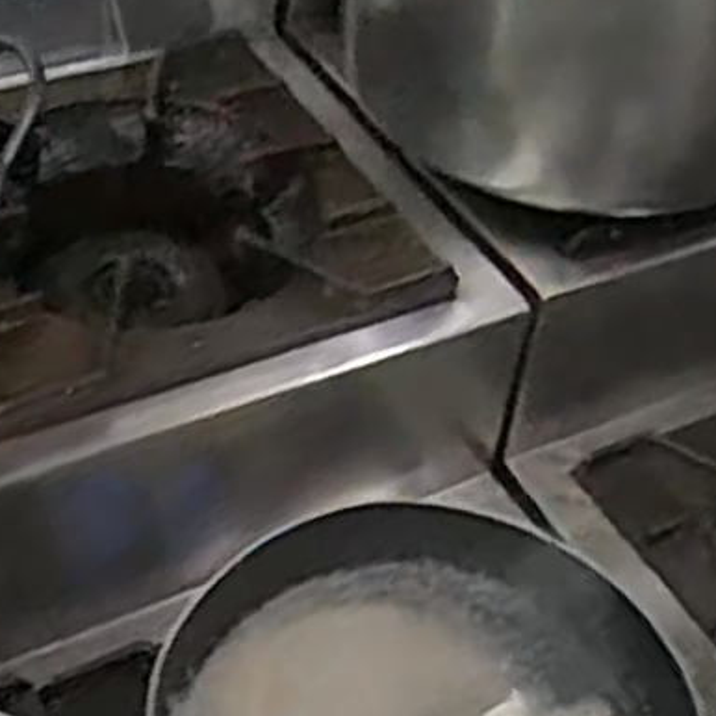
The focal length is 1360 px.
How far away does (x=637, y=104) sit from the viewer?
0.921 m

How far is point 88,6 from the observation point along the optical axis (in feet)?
3.030

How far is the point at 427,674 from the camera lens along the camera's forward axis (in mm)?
791

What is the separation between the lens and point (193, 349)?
781 mm

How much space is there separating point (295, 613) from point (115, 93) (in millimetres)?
378

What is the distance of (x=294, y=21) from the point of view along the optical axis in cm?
101.0

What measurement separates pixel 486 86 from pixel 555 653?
0.347m

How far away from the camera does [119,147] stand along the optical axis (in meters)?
0.907

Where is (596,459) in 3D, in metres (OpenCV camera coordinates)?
(0.166, 0.069, 0.958)

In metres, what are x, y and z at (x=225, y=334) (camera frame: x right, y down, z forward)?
(-0.076, -0.014, 0.789)

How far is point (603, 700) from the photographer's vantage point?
0.762 meters

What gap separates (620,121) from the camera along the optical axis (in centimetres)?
92.8

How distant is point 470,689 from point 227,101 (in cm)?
40.9

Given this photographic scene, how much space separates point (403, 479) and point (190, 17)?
389 mm

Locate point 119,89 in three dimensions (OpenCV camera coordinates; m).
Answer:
(-0.165, -0.186, 0.932)

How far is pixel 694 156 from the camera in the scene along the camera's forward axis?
3.170 feet

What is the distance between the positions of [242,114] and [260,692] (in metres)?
0.374
